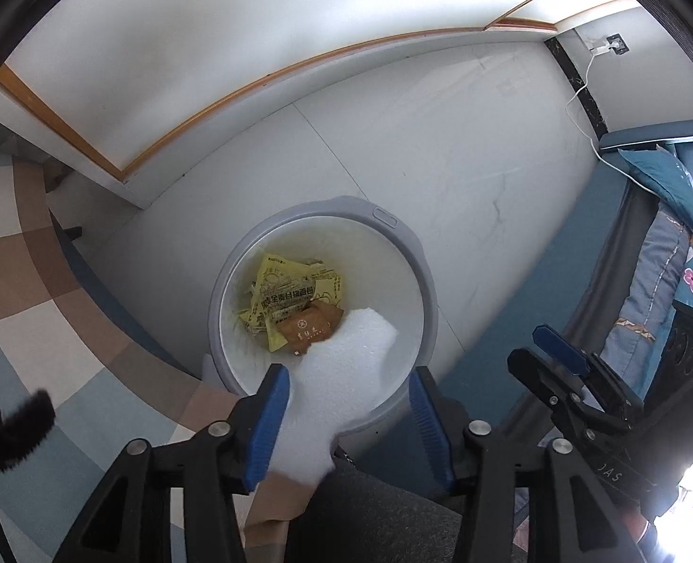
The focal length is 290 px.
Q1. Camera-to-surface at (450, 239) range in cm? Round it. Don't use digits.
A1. Fifty-four centimetres

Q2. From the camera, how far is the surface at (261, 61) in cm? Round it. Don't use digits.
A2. Twenty-five centimetres

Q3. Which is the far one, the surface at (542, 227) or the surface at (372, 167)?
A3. The surface at (542, 227)

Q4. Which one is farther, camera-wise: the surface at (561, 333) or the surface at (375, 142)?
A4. The surface at (375, 142)

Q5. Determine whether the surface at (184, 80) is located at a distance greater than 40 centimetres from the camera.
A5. Nope

